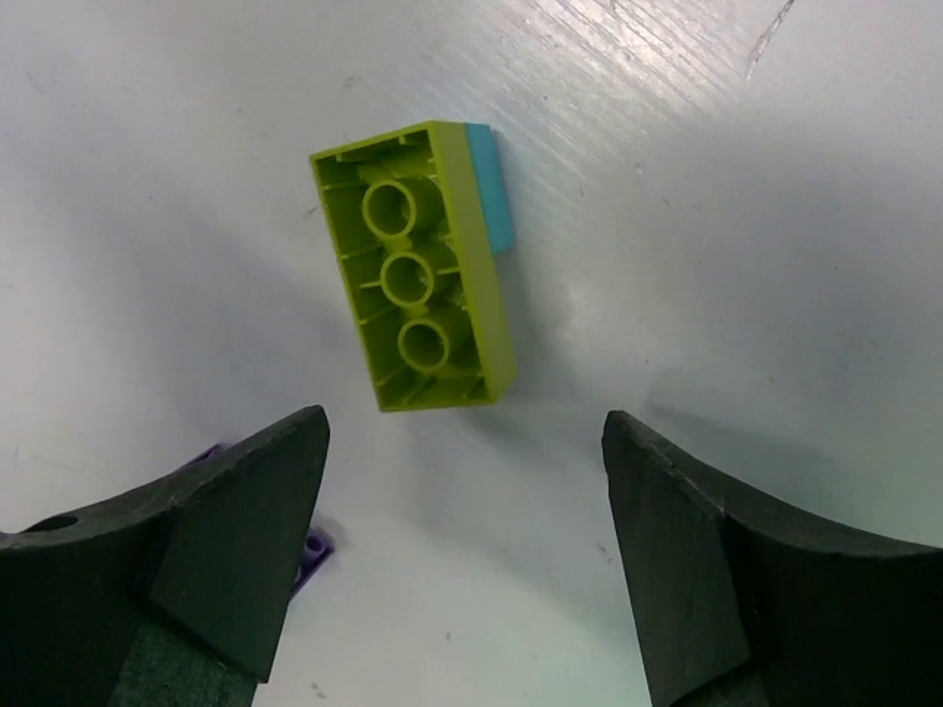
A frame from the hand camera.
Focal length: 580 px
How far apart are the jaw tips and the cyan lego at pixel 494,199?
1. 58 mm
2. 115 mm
1
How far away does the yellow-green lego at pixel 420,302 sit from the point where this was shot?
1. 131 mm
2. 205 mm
1
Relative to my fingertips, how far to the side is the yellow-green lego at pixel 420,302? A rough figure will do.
Left by 9 mm.
